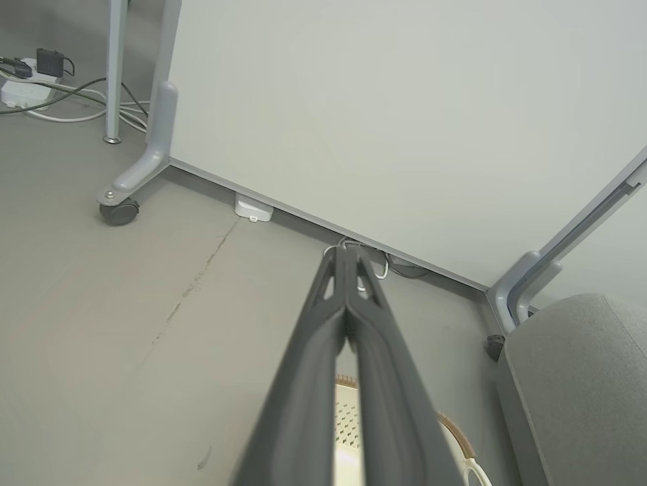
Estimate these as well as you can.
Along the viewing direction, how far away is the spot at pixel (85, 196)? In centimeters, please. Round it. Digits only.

70

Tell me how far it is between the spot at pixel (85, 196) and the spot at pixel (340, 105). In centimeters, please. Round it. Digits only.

55

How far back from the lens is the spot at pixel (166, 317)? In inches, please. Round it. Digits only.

23

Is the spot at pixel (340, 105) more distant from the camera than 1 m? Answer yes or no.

No

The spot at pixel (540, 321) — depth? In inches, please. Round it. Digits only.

24

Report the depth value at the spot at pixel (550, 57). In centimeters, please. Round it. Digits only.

55

